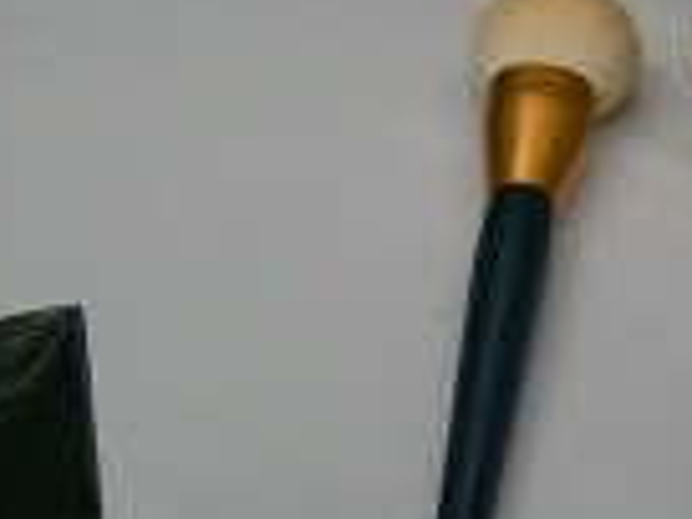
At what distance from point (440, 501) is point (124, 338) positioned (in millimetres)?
88

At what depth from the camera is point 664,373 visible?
0.222 meters

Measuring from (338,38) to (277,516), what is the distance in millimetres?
187

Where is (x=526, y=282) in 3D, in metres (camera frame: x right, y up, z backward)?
(0.038, -0.005, -0.229)

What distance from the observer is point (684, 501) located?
0.196m

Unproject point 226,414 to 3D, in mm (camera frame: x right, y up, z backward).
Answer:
(-23, -31, -229)

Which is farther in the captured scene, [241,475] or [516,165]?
[516,165]

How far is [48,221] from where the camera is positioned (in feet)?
0.953

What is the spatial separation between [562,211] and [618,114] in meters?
0.049

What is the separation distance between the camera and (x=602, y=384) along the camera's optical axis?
0.729 feet

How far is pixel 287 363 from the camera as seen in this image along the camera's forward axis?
23.9 centimetres

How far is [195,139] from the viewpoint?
0.314 m

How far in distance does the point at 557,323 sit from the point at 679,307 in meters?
0.028

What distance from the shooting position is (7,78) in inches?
13.86

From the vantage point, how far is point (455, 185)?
283 mm

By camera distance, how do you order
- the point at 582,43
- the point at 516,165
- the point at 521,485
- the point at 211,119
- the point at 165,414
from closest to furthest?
the point at 521,485 → the point at 165,414 → the point at 516,165 → the point at 582,43 → the point at 211,119

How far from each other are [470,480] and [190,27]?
8.61 inches

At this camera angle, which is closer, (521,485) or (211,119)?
(521,485)

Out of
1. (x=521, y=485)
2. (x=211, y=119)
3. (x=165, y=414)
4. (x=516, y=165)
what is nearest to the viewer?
(x=521, y=485)

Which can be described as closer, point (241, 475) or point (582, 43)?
point (241, 475)

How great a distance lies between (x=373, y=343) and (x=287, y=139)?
88 mm

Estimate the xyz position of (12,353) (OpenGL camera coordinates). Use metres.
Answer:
(-0.022, -0.006, -0.080)

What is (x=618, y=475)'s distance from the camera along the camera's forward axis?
0.666 feet
